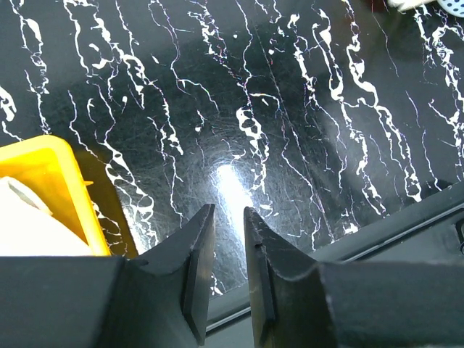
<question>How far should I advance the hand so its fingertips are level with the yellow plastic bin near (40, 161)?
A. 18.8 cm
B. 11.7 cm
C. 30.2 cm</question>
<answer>B</answer>
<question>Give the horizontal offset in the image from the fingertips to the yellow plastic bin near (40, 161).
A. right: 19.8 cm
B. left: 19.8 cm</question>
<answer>B</answer>
